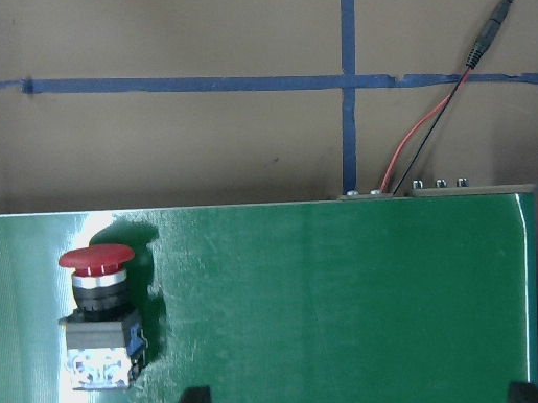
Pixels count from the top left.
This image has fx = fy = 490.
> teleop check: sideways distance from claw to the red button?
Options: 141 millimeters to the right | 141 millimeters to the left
141 millimeters to the left
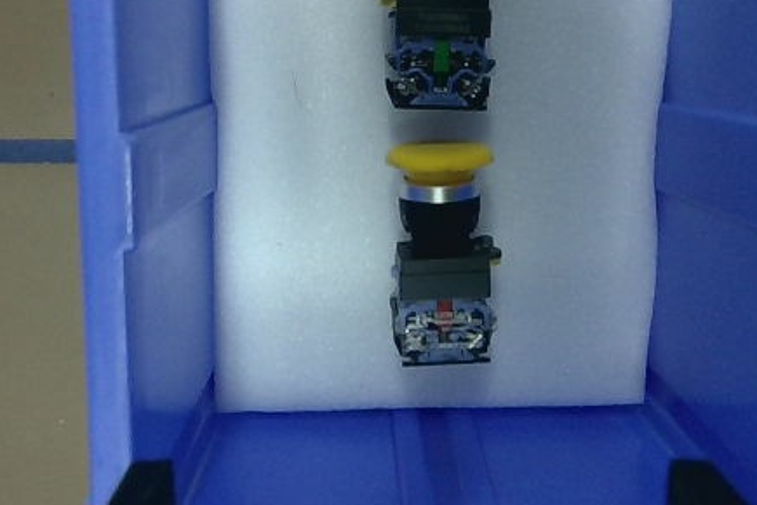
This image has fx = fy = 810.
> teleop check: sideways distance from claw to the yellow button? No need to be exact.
10 millimeters to the right
